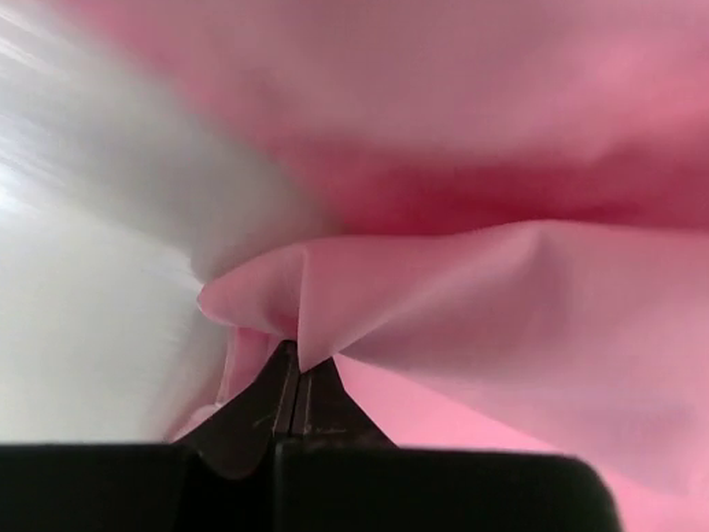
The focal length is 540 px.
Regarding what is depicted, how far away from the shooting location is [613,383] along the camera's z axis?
186mm

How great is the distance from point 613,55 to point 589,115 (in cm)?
1.5

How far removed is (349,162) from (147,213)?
0.051m

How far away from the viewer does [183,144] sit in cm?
12.2

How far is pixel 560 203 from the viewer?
6.31 inches

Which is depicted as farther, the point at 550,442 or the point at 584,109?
the point at 550,442

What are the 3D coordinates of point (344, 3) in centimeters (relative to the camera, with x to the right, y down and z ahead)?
(-0.2, -5.5, 11.6)

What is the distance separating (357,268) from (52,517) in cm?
11.3

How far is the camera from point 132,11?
10.4cm

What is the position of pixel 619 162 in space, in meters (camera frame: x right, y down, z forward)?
(0.074, -0.029, 0.157)

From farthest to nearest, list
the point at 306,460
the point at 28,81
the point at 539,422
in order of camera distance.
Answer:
the point at 539,422 → the point at 28,81 → the point at 306,460

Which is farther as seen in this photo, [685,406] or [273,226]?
[685,406]

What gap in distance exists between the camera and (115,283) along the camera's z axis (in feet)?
0.450

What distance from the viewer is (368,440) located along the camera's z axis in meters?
0.080

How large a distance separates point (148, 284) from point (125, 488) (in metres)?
0.118

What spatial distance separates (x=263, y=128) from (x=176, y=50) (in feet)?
0.083

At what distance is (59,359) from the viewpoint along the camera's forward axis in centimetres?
14.5

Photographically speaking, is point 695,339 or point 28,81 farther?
point 695,339

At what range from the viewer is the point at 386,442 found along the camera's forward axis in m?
0.079

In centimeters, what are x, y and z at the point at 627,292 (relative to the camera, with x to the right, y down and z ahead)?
(8.4, 0.8, 17.0)

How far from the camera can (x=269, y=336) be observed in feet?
0.497

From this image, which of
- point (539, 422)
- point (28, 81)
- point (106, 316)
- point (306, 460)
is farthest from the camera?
point (539, 422)

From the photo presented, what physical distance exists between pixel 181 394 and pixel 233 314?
0.044 m
